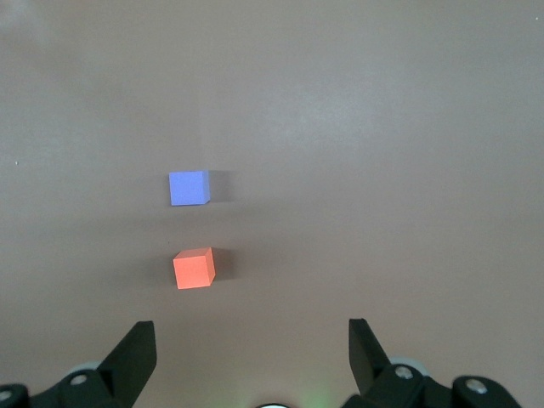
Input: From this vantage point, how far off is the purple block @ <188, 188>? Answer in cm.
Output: 59.4 cm
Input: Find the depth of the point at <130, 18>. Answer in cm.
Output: 60.7 cm
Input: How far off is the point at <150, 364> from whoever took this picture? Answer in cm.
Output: 14.7 cm
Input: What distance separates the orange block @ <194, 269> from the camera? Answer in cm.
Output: 62.1 cm
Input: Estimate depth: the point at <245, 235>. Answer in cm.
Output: 67.3 cm
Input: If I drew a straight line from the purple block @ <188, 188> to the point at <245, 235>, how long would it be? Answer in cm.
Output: 15.5 cm
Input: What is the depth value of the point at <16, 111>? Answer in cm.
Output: 63.7 cm
